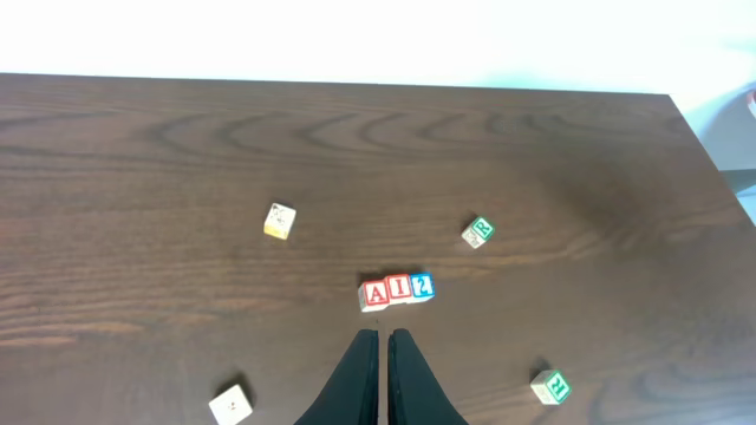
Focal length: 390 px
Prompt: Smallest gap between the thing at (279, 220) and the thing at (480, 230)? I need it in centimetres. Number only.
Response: 24

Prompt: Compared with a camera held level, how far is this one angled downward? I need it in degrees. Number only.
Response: 60

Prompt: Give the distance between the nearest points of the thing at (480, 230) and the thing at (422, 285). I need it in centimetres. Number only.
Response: 10

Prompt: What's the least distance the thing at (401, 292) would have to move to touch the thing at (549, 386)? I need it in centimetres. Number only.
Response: 19

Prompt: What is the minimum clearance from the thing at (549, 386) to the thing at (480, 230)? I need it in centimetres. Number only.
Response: 18

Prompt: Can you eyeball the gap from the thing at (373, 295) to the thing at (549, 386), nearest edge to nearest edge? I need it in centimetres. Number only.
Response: 21

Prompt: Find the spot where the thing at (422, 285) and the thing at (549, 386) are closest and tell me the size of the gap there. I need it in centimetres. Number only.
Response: 17

